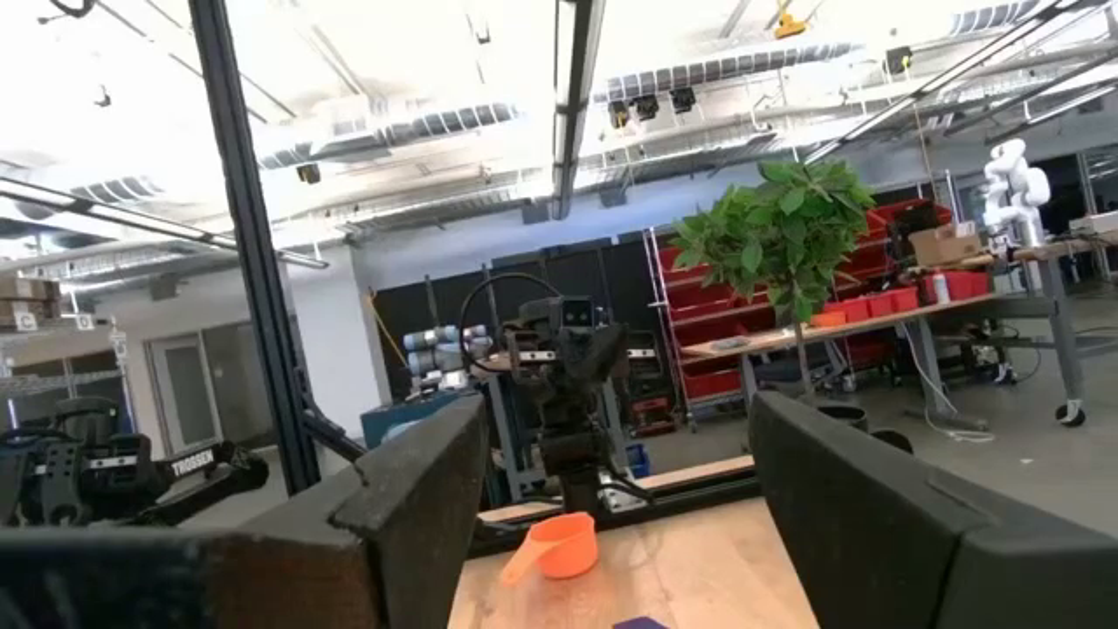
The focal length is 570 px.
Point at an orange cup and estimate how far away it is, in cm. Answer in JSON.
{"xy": [561, 542], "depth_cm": 65.0}
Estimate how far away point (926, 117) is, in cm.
505.9
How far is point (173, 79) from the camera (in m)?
3.25
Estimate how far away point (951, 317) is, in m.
3.84
